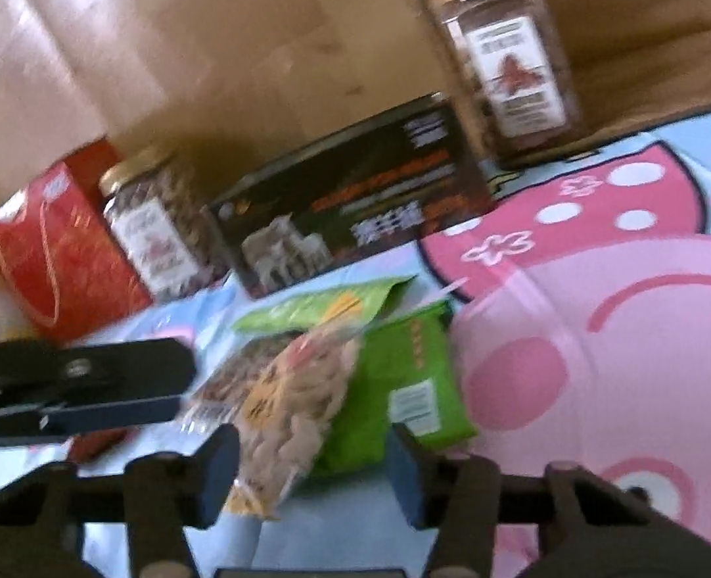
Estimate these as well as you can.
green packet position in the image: (x=389, y=390)
